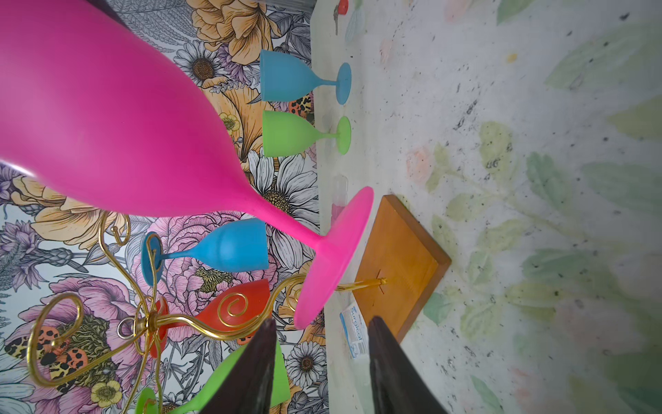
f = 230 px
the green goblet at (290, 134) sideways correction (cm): 6 to the left
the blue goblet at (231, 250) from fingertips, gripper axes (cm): 14 to the left; 13 down; 21 forward
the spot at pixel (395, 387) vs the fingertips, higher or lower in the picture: lower
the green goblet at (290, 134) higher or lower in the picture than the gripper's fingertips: higher
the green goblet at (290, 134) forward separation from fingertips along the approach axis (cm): 37
